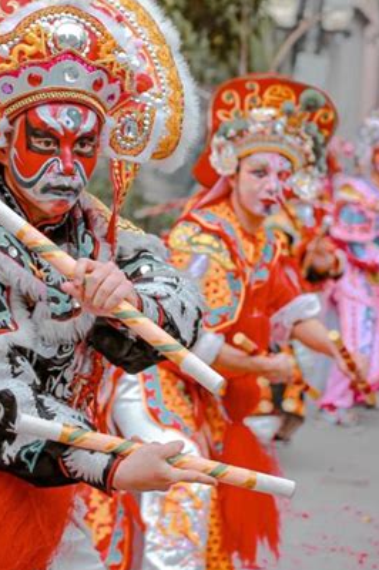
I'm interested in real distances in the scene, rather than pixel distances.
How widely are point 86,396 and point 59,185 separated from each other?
528mm

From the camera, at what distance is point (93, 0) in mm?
3326

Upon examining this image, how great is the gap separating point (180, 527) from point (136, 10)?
2152 millimetres

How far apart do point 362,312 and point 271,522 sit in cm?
552

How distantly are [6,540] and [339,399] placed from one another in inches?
297

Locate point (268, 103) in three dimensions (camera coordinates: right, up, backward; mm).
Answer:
(320, 734, -6221)

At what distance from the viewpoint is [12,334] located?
10.1ft

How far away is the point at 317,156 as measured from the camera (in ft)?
20.8

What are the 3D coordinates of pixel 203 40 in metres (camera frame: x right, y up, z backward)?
(0.10, 1.75, -10.97)

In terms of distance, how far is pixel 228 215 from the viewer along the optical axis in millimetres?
5654

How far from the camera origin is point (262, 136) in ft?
19.4

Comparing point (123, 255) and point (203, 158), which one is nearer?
point (123, 255)

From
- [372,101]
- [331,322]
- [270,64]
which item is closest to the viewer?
[331,322]

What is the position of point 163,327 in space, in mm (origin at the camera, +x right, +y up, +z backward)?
(-56, -90, -3310)

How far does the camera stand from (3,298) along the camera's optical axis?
10.4 feet

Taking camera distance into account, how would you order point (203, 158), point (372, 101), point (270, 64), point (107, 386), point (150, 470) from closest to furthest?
point (150, 470) → point (107, 386) → point (203, 158) → point (270, 64) → point (372, 101)

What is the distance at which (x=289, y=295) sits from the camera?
5.72 m

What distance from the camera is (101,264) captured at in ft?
10.0

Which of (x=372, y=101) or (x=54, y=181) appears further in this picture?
(x=372, y=101)

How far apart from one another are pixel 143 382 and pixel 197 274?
497mm

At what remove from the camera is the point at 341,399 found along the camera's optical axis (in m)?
10.5

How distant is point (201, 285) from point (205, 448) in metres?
0.56

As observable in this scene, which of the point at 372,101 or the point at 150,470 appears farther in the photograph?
the point at 372,101
